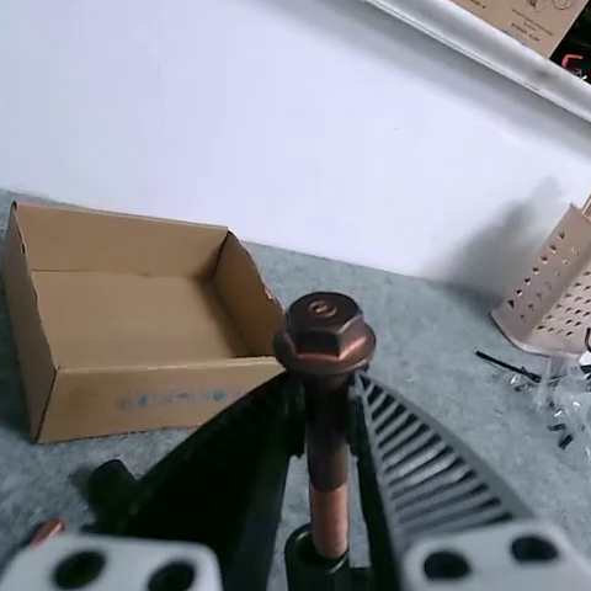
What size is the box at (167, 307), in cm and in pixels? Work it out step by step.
Real size ~ 16.4 cm
Endpoints: (12, 324), (271, 296)
Size in the image = sqrt((271 - 12)**2 + (324 - 296)**2) = 261 px
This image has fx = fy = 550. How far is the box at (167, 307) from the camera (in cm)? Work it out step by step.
Distance from the camera = focal length * real size / size in the image = 550 * 16.4 / 261 = 34.6 cm
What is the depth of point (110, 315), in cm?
37.0
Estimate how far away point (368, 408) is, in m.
0.109
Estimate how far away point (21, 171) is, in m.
0.428
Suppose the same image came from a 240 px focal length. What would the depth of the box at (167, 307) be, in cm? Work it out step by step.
Distance from the camera = focal length * real size / size in the image = 240 * 16.4 / 261 = 15.1 cm
